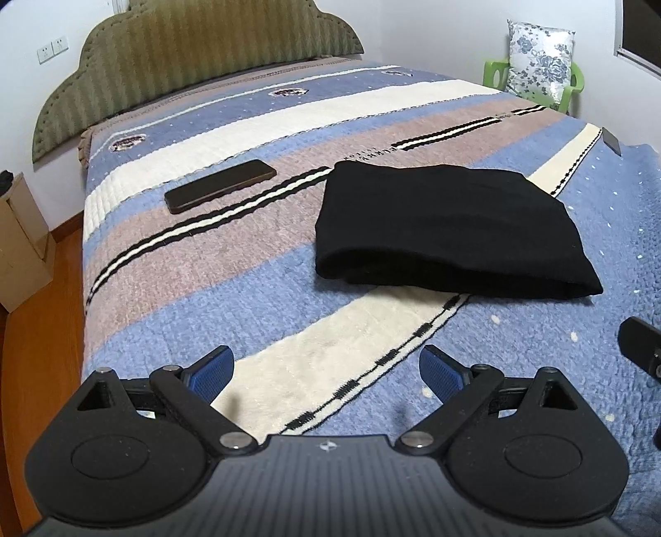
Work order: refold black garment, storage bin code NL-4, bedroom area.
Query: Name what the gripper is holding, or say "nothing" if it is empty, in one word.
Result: Nothing
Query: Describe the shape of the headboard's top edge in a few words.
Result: Curved and scalloped
Query: How far away does the pants at x=446, y=231 sit from the point where this was shot? Tell me briefly.
Result: I'd estimate 10.2 inches.
Query: please estimate depth for the fleecy striped blanket at x=247, y=298
Tell me briefly.
Result: I'd say 9.7 inches.
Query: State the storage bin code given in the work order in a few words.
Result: Bin code NL-4
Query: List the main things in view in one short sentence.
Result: A bed with a striped cover, a folded black cloth, a dark phone, a padded headboard, a green chair with a floral cushion, and a light brown box are in view.
